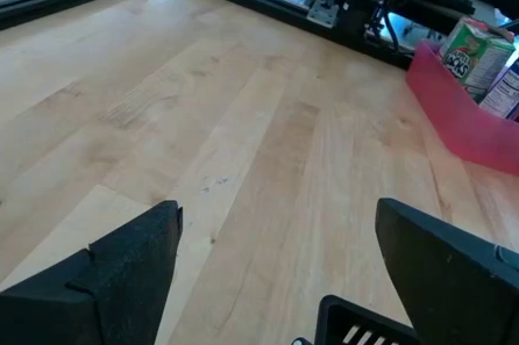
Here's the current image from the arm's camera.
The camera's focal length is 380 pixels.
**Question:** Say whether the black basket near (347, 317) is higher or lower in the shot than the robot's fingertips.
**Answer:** Lower

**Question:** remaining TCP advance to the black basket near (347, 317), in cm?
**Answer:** 5.7 cm

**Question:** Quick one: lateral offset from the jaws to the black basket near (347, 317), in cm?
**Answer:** Right 4.5 cm

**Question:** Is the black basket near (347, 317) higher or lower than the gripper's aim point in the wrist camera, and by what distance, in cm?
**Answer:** Down 9.6 cm

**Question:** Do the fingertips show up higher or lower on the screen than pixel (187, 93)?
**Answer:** Lower

